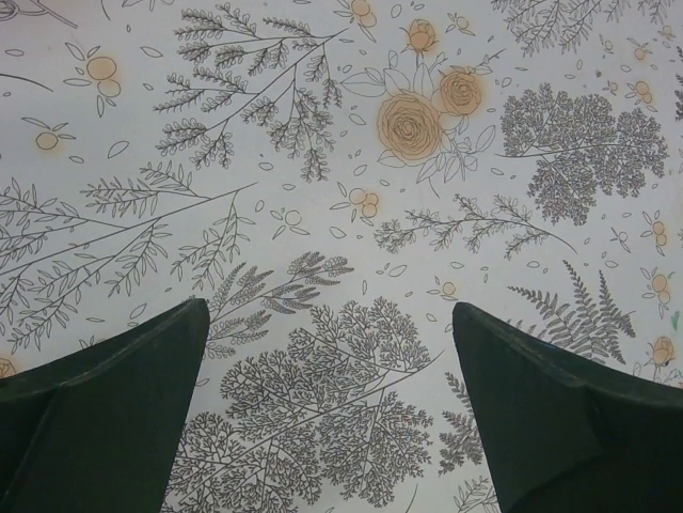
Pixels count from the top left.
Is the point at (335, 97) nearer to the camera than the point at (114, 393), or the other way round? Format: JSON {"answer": "point at (114, 393)"}
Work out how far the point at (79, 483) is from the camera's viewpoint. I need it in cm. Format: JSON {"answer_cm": 7.7}
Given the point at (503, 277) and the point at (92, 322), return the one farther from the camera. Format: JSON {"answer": "point at (503, 277)"}
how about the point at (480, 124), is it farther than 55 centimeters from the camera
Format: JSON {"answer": false}
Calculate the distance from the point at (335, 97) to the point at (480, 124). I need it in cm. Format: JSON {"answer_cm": 8.9}
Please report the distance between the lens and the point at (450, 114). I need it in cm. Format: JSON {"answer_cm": 24.1}
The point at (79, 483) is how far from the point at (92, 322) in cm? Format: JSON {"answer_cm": 12.6}
